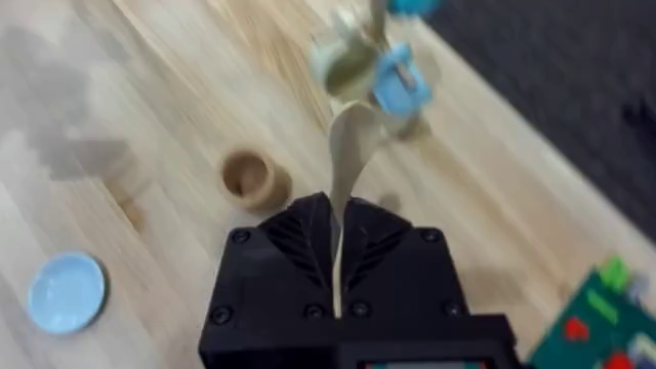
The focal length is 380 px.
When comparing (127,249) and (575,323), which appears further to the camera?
(127,249)

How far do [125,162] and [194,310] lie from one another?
0.186 metres

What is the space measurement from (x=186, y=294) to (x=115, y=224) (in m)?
0.113

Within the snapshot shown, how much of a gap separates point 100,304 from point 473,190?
0.407 meters

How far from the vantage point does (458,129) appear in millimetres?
420

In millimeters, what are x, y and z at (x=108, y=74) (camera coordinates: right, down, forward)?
(-273, -128, 456)

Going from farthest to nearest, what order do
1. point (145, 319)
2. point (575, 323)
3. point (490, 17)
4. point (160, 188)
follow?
1. point (490, 17)
2. point (160, 188)
3. point (145, 319)
4. point (575, 323)

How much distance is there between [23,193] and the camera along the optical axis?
425mm

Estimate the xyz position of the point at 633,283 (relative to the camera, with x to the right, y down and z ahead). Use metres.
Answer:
(0.297, 0.103, 0.369)

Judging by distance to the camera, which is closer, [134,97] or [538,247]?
[538,247]

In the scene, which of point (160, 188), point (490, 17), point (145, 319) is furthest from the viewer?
point (490, 17)

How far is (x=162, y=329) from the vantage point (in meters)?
0.383

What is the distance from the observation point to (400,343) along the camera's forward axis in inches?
3.91

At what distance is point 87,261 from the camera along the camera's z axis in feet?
1.293

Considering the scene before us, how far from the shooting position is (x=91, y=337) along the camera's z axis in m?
0.384

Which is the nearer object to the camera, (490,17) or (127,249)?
(127,249)

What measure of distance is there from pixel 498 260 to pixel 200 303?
0.311m

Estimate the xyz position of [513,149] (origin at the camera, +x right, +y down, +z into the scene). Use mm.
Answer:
(199, -33, 413)

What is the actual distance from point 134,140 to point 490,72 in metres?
1.291

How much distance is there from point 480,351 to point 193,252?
0.357 m

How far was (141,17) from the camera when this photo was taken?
47.1 cm

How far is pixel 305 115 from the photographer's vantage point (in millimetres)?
432

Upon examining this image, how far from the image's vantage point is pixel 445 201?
0.403m
